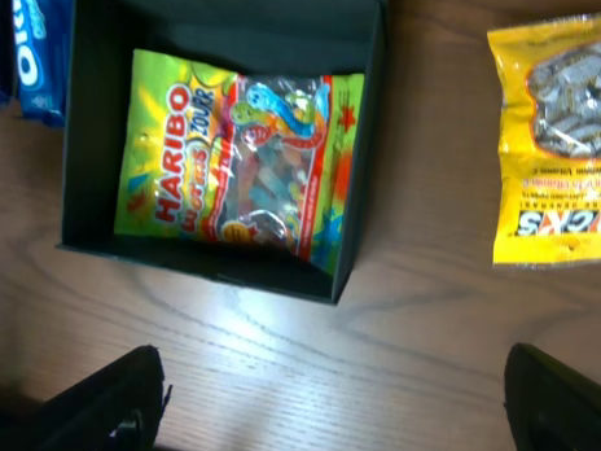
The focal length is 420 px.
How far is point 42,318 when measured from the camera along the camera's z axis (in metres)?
0.410

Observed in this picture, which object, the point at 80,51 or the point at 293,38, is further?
the point at 293,38

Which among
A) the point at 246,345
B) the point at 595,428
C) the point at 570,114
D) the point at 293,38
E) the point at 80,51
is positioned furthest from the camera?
the point at 246,345

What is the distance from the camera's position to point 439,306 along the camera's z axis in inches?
12.73

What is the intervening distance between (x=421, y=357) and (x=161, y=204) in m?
0.241

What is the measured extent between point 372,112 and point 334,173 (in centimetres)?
4.9

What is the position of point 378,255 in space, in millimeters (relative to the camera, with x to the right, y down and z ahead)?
(62, 24, 329)

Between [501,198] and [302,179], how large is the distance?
0.460ft

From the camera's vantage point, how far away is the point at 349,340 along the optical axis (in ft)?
1.129

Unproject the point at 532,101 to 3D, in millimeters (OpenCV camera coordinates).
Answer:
(152, -81, 263)

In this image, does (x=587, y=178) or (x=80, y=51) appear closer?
(x=587, y=178)

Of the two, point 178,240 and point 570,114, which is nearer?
point 570,114

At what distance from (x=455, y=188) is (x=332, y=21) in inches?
5.79

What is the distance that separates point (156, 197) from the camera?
13.43 inches

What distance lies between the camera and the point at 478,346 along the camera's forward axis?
320 millimetres

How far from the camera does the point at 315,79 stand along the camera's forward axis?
1.002ft

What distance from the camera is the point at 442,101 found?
0.991 ft

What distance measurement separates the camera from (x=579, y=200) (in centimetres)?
26.3

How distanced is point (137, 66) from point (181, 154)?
7.5cm

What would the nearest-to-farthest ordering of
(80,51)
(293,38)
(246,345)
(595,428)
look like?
(595,428) → (80,51) → (293,38) → (246,345)

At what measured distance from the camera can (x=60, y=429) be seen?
63mm

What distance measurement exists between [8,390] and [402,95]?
465mm

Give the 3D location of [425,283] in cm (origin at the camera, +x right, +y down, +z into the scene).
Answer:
(9.8, 4.5, 32.3)
